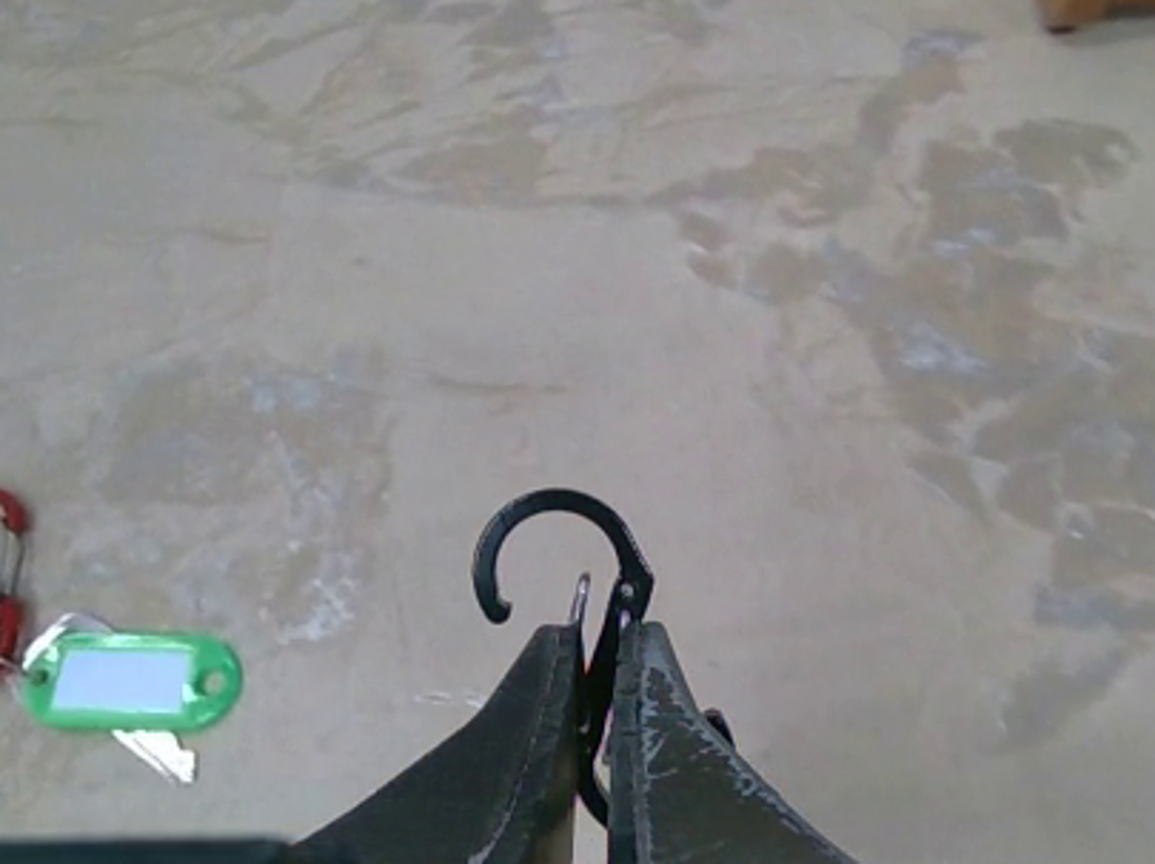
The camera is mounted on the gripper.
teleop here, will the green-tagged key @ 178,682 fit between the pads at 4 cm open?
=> yes
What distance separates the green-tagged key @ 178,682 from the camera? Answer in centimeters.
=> approximately 25.1 cm
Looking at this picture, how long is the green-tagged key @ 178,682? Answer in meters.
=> approximately 0.050 m
